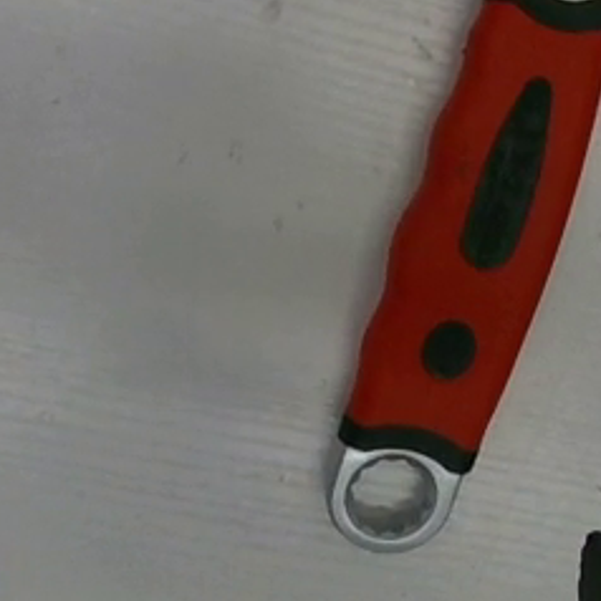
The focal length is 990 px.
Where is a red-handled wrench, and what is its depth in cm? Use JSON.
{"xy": [483, 220], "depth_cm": 21.2}
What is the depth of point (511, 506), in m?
0.252
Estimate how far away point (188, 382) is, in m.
0.236
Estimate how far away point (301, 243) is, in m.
0.227
